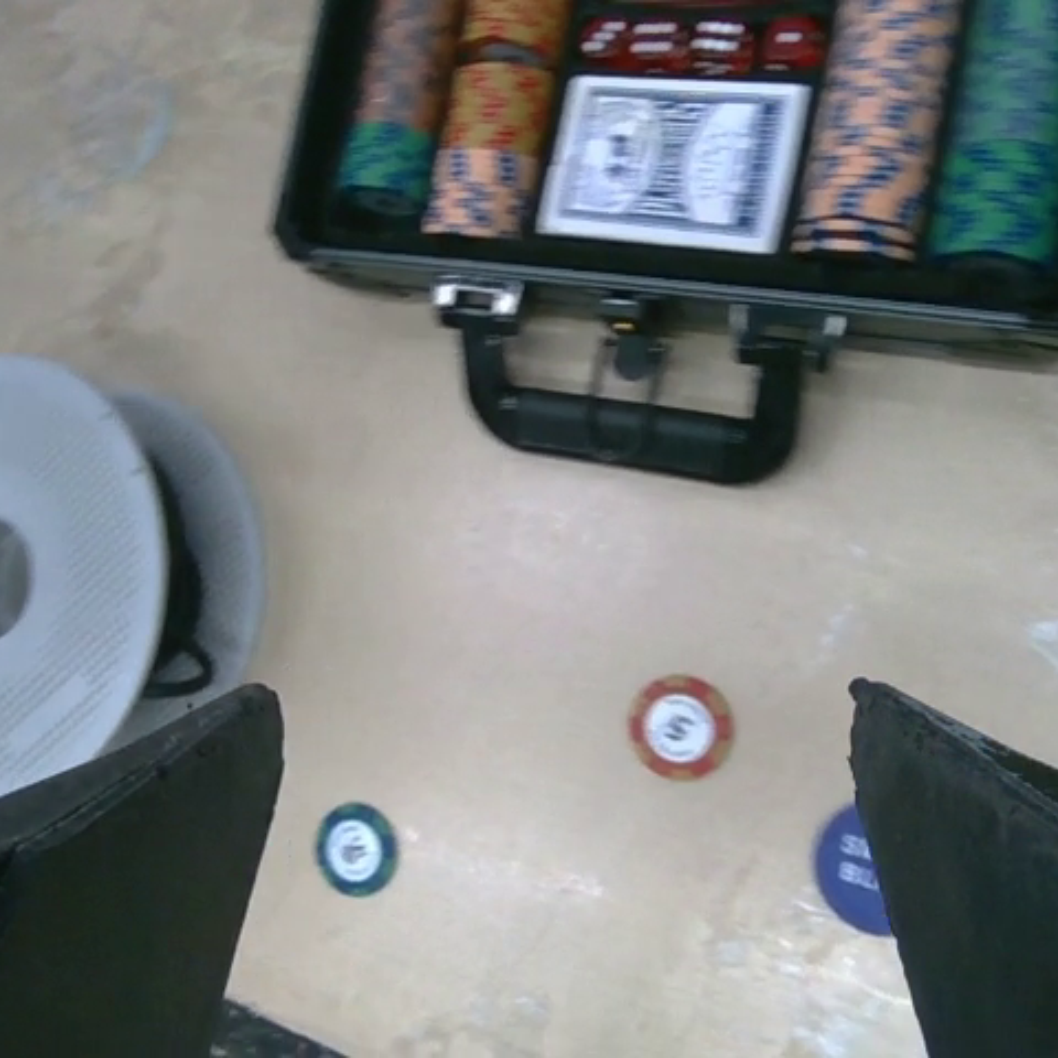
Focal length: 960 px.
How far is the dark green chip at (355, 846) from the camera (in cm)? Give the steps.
Real size ~ 4.0 cm
Opposite edges: (355, 803), (355, 895)
Size in pixels = 895 - 803 = 92 px
Distance from the camera = focal length * real size / size in pixels = 960 * 4.0 / 92 = 41.7 cm
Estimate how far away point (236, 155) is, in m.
0.470
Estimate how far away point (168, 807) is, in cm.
10.5
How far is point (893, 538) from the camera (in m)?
0.353
